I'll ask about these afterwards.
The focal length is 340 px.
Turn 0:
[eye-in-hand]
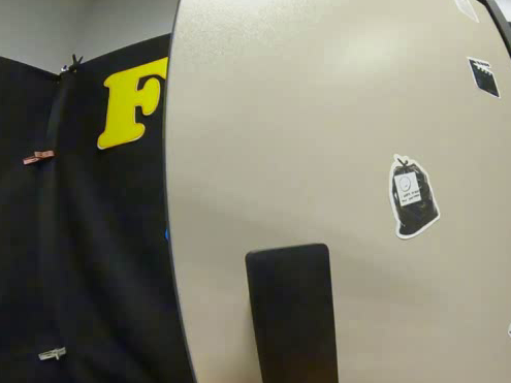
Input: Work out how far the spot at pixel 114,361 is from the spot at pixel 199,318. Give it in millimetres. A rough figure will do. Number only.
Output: 913
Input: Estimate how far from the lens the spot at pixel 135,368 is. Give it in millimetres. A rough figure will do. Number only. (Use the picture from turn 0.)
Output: 784
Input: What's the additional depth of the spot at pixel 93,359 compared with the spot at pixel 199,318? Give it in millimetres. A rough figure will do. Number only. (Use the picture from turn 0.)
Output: 676
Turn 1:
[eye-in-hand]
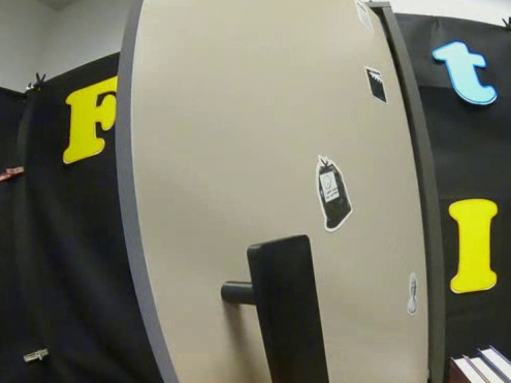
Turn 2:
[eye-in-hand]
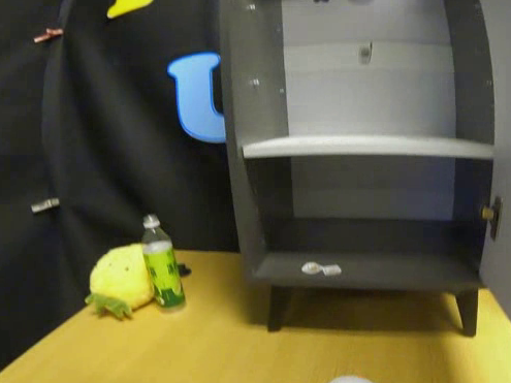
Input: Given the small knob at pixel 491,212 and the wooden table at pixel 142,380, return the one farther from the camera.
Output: wooden table
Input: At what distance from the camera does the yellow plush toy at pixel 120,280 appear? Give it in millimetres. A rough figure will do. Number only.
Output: 592
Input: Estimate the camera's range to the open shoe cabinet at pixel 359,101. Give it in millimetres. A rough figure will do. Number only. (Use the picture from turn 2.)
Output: 641
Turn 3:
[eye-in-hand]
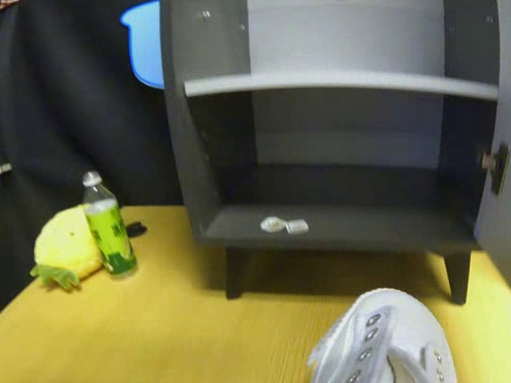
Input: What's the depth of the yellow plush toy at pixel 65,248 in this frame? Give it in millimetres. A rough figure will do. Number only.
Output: 517
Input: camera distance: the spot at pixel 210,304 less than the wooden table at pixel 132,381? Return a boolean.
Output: False
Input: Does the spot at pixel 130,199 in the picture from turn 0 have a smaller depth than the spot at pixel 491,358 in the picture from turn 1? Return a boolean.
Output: False
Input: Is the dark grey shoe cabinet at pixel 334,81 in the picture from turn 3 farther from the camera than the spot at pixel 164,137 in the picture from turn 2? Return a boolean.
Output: False
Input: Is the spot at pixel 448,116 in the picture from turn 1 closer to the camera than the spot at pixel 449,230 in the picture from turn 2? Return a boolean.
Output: False
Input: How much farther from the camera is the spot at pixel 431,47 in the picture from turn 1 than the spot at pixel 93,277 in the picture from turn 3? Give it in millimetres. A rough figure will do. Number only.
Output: 298
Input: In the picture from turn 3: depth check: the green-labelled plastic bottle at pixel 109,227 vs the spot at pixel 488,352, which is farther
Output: green-labelled plastic bottle at pixel 109,227
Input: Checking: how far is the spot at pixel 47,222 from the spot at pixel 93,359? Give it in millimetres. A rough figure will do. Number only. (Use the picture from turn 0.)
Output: 478
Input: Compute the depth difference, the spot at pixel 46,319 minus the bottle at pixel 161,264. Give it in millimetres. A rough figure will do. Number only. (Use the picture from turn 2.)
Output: 252
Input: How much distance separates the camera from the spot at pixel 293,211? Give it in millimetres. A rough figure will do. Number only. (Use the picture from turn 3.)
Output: 441
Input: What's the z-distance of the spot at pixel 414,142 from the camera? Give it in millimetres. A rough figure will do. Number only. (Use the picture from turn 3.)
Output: 575
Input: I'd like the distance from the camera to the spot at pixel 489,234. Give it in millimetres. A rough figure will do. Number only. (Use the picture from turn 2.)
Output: 350
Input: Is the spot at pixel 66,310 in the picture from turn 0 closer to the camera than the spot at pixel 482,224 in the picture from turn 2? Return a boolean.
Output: False
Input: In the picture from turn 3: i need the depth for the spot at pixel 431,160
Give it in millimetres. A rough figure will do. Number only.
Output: 578
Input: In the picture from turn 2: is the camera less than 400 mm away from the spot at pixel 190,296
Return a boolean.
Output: False
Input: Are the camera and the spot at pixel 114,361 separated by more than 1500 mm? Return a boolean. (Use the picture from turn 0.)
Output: False
